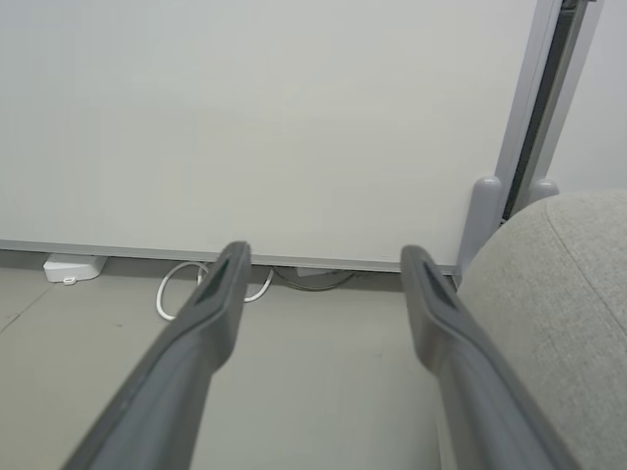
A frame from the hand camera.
The range from the camera to the surface at [603, 144] is 19.9in.
The distance from the camera to the surface at [557, 76] is 18.6in.
The estimated depth of the surface at [261, 304] from the camera is 26.6in.
The real-world distance between the surface at [261, 304] and the surface at [603, 144] is approximately 22.7in.
Along the optical axis, the surface at [270, 259] is offset behind the surface at [345, 137] by 4.9in.
The distance between the lens and the surface at [612, 235] is 8.7in.
Looking through the camera, the surface at [207, 113] is about 21.3in away.
The vector from the surface at [557, 76] to the surface at [207, 113] has a length of 18.5in.
